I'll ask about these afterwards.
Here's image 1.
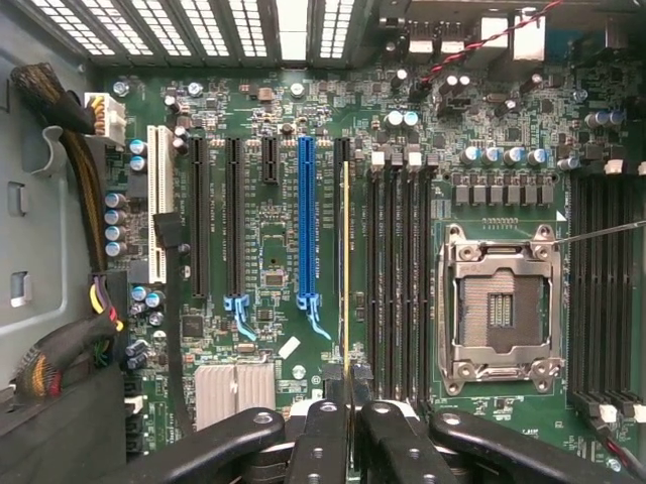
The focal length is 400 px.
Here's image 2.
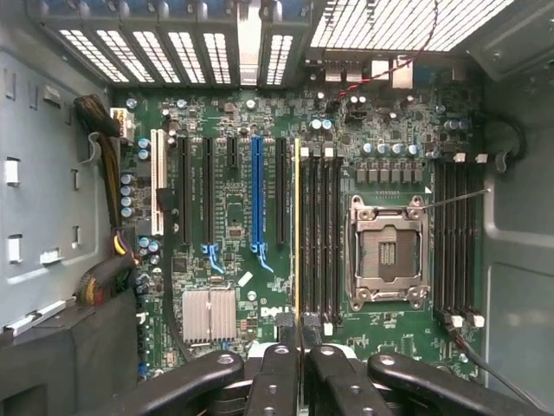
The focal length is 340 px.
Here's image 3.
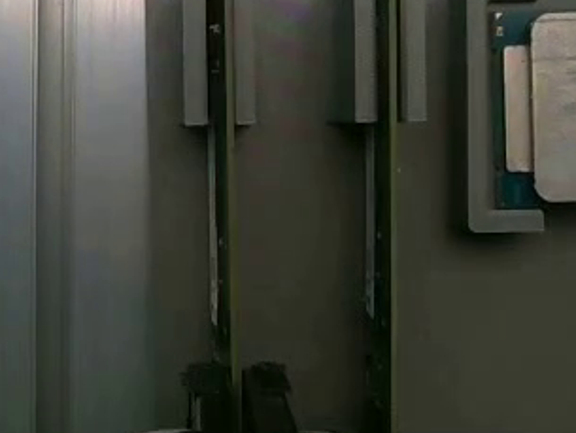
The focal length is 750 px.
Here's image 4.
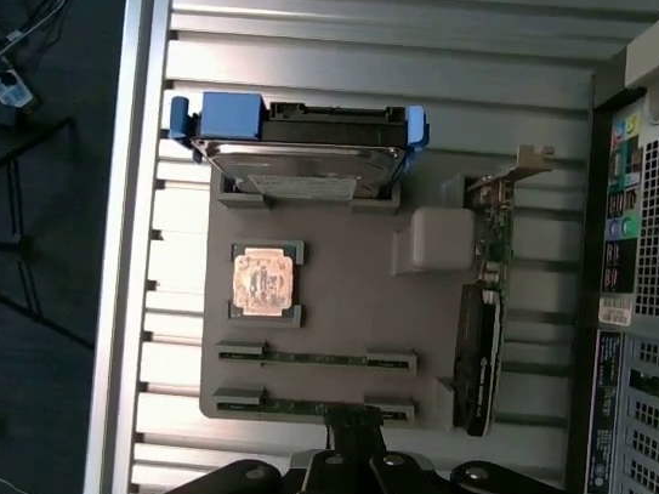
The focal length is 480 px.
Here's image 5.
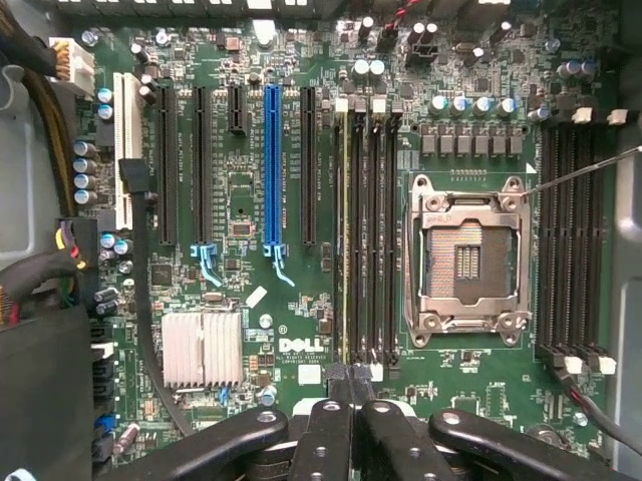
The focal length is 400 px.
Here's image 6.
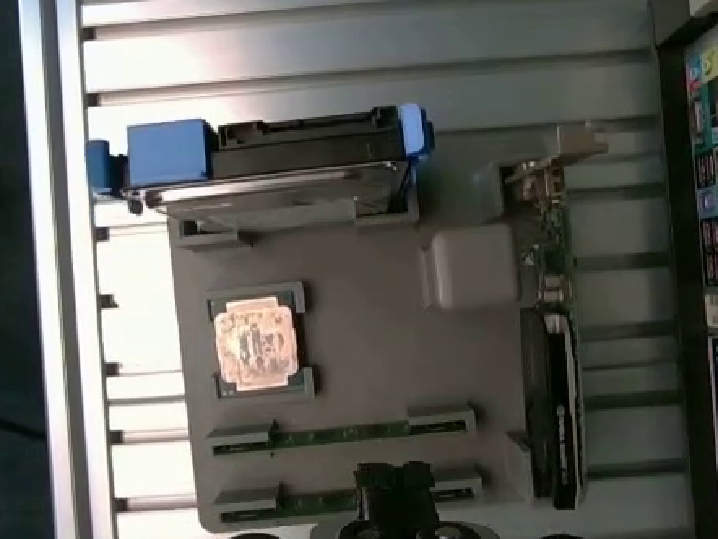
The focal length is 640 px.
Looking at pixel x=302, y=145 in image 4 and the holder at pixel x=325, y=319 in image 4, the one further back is the holder at pixel x=325, y=319 in image 4.
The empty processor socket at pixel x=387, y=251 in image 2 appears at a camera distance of 0.30 m.
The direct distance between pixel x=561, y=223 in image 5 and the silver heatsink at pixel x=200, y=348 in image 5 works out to 0.23 m.
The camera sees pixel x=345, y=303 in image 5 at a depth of 0.21 m.
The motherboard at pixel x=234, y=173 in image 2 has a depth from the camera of 0.29 m.
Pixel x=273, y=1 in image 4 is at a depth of 0.38 m.
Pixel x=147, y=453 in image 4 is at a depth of 0.37 m.
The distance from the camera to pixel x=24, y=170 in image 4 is 1.22 m.
